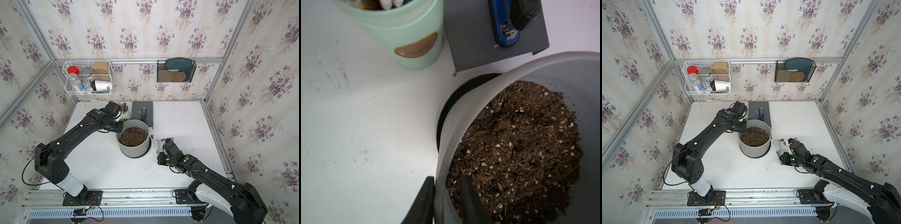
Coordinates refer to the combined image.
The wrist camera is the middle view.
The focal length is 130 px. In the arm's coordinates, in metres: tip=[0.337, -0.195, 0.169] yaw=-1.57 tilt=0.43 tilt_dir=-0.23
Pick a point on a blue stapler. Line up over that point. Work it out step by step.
Blue stapler: pixel (504, 28)
Spot straight below the gripper: (440, 133)
Offset right in the image ≈ 0.102 m
Offset up in the image ≈ 0.168 m
Image right, in the arm's axes = (cos(yaw), sin(yaw)) = (cos(-1.57), sin(-1.57)) = (0.001, -1.000)
Image up, in the arm's axes = (-sin(yaw), cos(yaw)) = (1.000, 0.001)
Move = offset right × image right + offset up × image up = 0.102 × (0.001, -1.000) + 0.168 × (1.000, 0.001) = (0.168, -0.102) m
New position = tip + move = (0.337, -0.195) + (0.168, -0.102) = (0.505, -0.297) m
Distance to move = √(0.168² + (-0.102)²) = 0.197 m
Lined up to begin with (within 0.02 m)? 0.197 ≥ 0.02, so no
